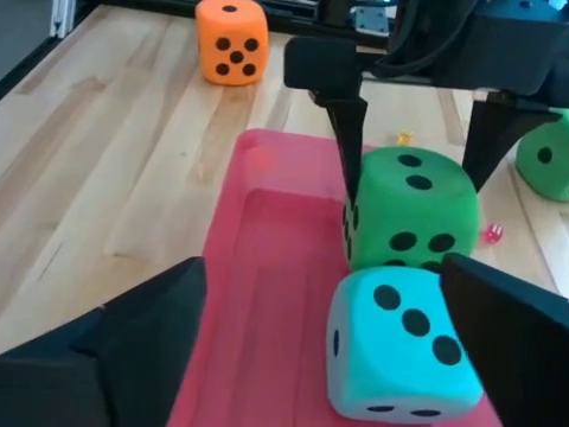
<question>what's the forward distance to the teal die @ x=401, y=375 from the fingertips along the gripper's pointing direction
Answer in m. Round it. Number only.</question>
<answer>0.07</answer>
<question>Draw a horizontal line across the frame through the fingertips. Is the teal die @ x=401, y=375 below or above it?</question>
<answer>Below.</answer>
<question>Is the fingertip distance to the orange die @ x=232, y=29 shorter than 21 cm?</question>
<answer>No.</answer>
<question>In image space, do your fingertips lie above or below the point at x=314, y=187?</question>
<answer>Below.</answer>
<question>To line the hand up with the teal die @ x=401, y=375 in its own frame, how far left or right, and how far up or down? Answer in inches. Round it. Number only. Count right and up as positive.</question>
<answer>(2, -4)</answer>
